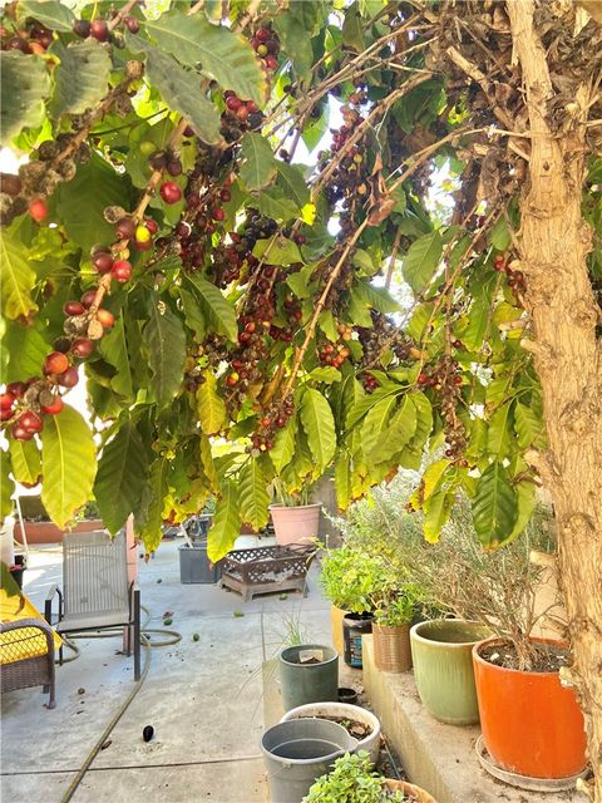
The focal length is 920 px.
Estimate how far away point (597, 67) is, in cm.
164.3
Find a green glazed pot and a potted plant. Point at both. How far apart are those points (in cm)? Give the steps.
Green glazed pot: at (447, 668), depth ≈ 297.2 cm
Potted plant: at (508, 650), depth ≈ 281.1 cm
Gap in the image plane ≈ 19.0 cm
Depth gap = 297.2 - 281.1 = 16.1 cm
Straight-line distance = √(gap in the image plane² + depth gap²) = √(19.0² + 16.1²) = 24.9 cm
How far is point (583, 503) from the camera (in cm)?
158.9
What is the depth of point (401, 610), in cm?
354.1
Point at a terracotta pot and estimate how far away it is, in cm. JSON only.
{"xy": [529, 719], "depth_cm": 257.1}
